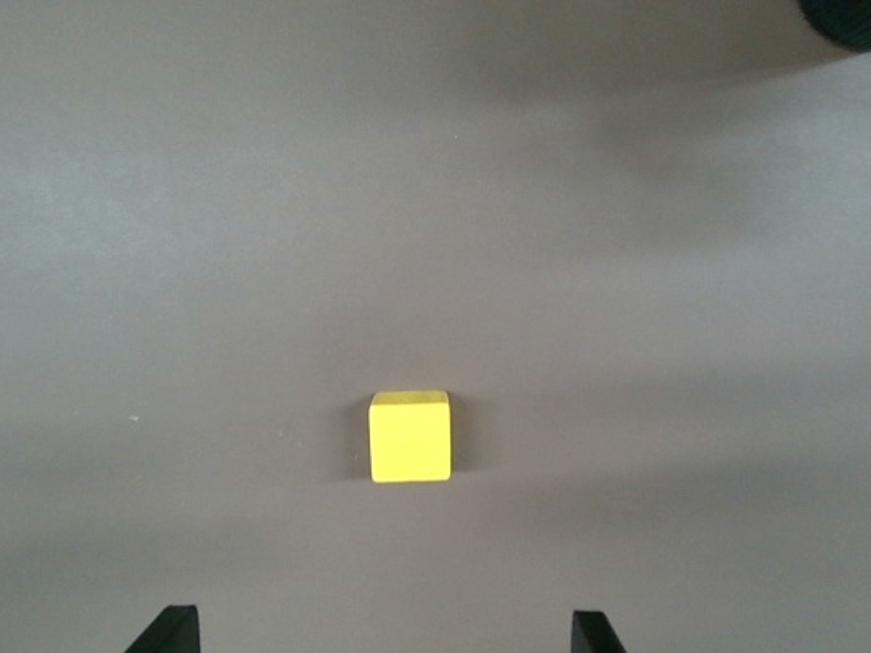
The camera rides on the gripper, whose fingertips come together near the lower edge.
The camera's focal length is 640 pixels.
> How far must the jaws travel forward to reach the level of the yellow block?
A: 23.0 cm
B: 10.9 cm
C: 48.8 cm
A
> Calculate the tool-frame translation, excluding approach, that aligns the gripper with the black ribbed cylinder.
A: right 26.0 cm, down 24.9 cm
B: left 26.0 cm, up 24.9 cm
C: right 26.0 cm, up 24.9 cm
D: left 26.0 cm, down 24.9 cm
C
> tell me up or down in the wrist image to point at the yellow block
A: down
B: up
B
